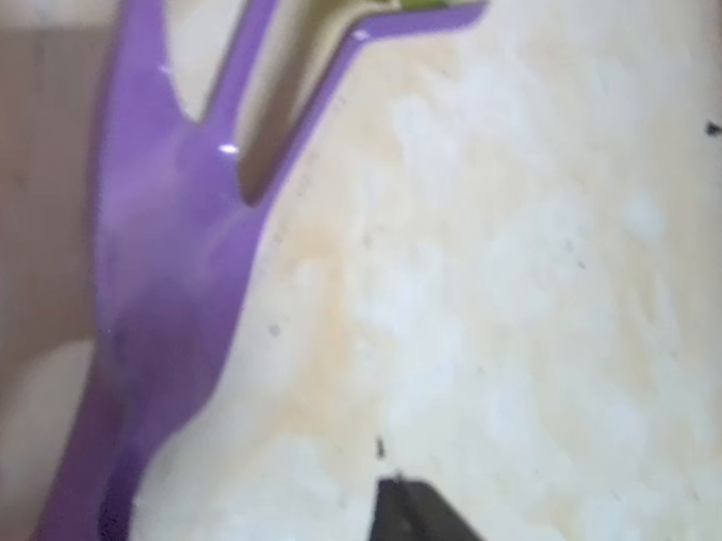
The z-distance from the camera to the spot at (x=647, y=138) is 9 inches.
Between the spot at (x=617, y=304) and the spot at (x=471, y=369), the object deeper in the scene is the spot at (x=617, y=304).
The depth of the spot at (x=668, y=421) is 9 inches.
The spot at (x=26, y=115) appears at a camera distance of 4 inches.
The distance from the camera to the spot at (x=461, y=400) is 7 inches.
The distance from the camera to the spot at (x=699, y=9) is 10 inches.
